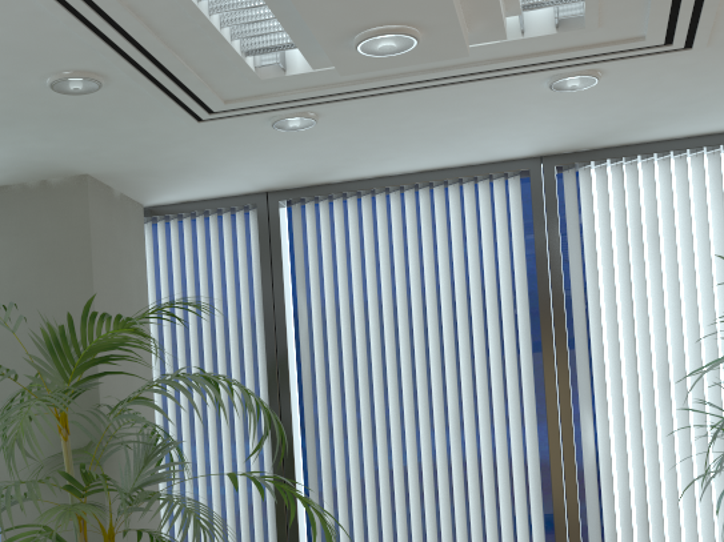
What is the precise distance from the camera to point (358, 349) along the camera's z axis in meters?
6.68

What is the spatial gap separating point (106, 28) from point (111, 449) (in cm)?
253

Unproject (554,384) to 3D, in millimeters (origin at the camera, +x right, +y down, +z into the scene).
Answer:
(1011, 605, 6325)

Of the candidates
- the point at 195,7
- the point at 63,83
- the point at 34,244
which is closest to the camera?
the point at 195,7

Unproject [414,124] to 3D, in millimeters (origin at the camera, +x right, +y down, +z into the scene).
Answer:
(237, -680, 5744)

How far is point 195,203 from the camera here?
6.86 metres

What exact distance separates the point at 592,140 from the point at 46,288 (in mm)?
2914

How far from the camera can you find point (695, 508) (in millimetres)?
6182

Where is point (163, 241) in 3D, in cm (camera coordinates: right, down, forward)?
(-118, -18, 697)

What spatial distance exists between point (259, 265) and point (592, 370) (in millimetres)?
1951

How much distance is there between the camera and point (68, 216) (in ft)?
19.9

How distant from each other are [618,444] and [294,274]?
2.03 metres

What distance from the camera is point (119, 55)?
176 inches

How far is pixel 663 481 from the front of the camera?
20.7 feet

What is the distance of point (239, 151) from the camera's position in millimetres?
5928

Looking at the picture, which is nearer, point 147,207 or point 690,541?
point 690,541

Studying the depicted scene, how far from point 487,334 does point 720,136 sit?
5.05ft

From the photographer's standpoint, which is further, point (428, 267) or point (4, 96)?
point (428, 267)

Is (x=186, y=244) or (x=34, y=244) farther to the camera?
(x=186, y=244)

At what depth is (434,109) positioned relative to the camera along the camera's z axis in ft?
18.2

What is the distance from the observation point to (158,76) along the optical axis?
4726 mm

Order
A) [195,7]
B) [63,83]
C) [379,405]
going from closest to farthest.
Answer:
[195,7], [63,83], [379,405]

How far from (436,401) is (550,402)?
62 centimetres
